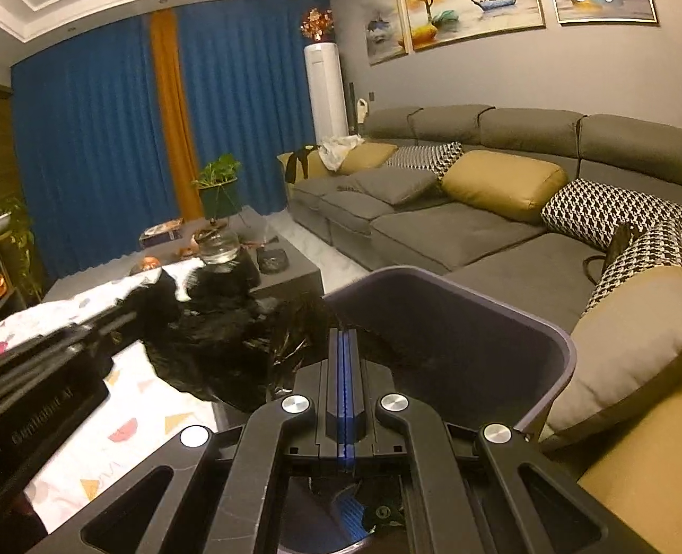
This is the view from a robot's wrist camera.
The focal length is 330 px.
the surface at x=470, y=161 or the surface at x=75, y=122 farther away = surface at x=75, y=122
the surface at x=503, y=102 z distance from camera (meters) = 1.62
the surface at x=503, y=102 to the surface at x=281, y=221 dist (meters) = 2.21
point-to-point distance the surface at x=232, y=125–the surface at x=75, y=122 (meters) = 1.68
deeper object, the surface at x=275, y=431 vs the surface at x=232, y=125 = surface at x=232, y=125
